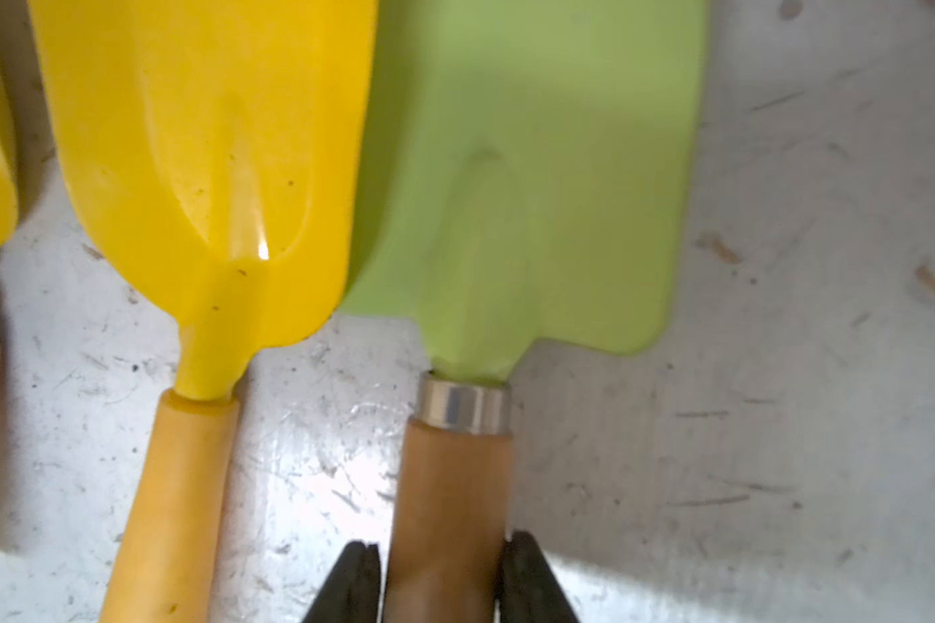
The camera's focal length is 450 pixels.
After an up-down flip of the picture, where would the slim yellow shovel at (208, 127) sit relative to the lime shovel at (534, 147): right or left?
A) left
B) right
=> A
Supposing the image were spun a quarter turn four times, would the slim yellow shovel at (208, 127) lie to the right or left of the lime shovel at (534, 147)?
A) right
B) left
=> B
